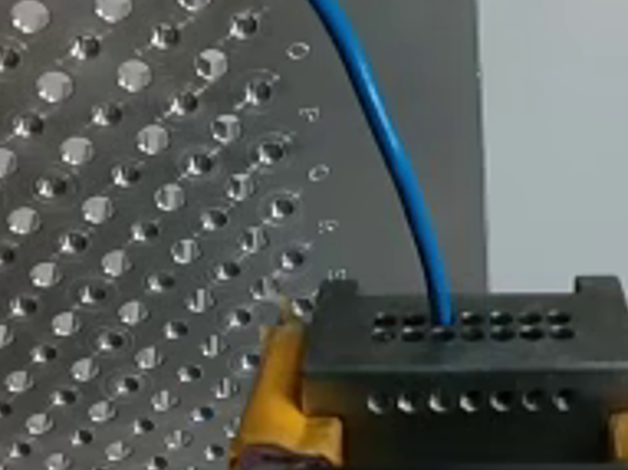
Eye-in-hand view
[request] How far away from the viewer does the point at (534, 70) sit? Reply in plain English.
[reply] Along the camera's viewing axis, the point at (534, 70) is 996 mm out.
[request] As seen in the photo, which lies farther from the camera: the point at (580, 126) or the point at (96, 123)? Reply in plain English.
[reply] Between the point at (580, 126) and the point at (96, 123), the more distant from the lens is the point at (580, 126).
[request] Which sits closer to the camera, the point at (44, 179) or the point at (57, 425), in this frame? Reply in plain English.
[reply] Of the point at (57, 425) and the point at (44, 179), the one nearer the lens is the point at (44, 179).
